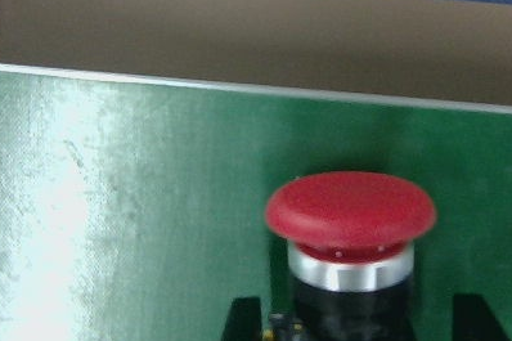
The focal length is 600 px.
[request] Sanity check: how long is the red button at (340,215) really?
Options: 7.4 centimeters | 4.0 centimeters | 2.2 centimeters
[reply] 4.0 centimeters
